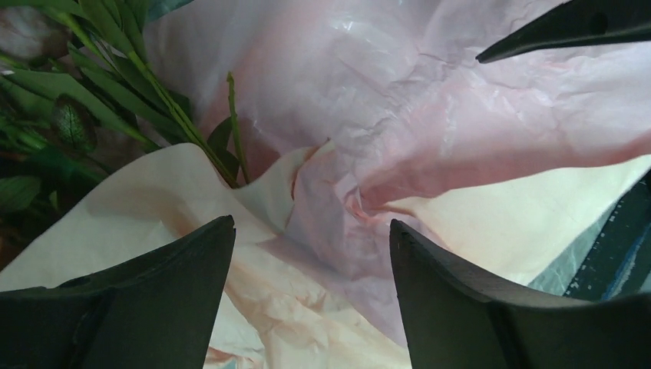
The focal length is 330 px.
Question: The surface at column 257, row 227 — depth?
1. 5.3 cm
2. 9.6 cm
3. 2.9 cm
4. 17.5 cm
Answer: 4

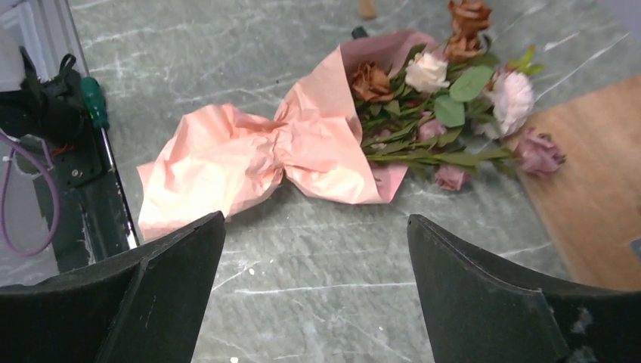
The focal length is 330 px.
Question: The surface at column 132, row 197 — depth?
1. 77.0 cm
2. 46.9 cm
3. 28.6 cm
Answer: 2

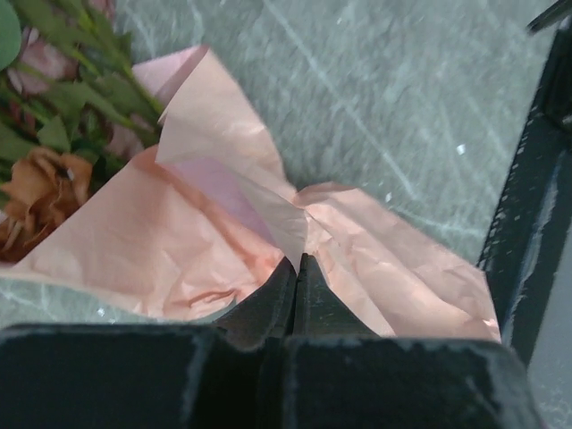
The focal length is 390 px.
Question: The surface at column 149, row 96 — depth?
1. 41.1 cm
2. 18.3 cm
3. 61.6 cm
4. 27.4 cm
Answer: 4

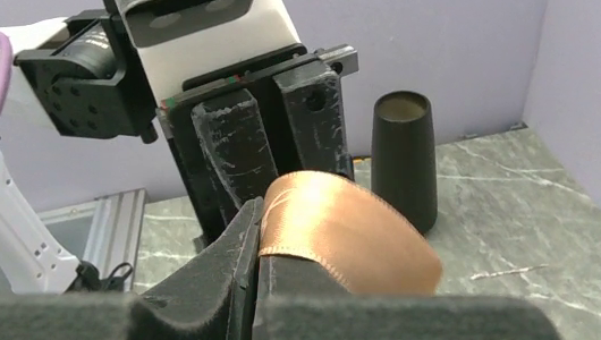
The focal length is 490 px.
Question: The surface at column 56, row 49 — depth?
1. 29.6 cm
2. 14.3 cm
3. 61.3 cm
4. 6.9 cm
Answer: 1

